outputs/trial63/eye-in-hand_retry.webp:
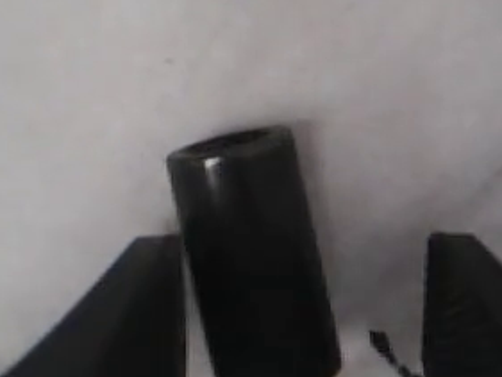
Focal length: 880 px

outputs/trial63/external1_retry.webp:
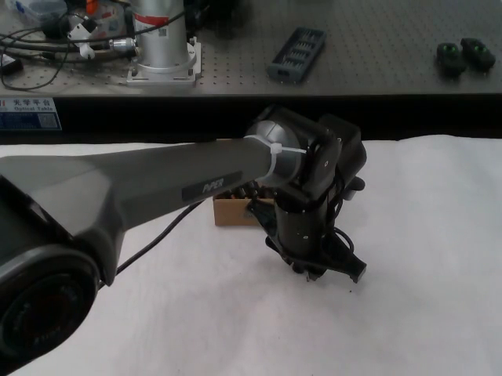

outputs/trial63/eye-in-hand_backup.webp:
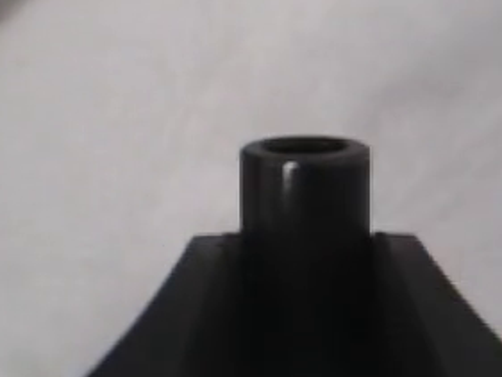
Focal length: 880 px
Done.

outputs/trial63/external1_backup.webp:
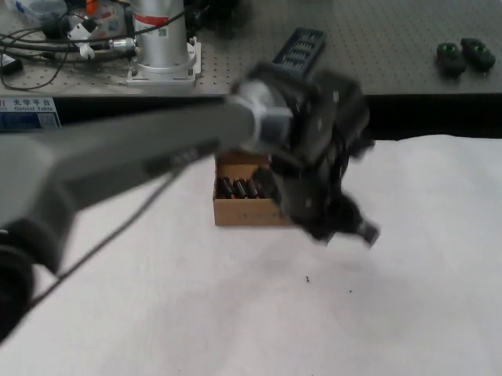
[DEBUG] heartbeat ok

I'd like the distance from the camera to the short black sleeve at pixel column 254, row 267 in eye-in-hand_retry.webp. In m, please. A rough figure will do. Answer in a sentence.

Its depth is about 0.12 m.

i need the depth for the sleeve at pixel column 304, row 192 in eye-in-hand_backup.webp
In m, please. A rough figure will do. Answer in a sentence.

It's roughly 0.11 m from the lens.

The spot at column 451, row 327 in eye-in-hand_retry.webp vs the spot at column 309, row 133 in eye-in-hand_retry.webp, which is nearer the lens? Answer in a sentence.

The spot at column 451, row 327 in eye-in-hand_retry.webp is closer.

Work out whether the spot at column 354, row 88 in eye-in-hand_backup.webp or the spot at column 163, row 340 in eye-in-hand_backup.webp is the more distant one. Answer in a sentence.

The spot at column 354, row 88 in eye-in-hand_backup.webp is farther.

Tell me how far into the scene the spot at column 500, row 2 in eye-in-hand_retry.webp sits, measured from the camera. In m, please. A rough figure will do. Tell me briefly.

Around 0.12 m.

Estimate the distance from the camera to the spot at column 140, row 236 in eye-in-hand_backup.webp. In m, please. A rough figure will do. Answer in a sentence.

The spot at column 140, row 236 in eye-in-hand_backup.webp sits about 0.20 m away.

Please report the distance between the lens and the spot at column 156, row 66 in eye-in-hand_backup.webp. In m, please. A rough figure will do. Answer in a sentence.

The camera is 0.19 m from the spot at column 156, row 66 in eye-in-hand_backup.webp.

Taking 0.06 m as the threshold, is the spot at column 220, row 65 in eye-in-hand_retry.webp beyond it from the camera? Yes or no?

Yes.

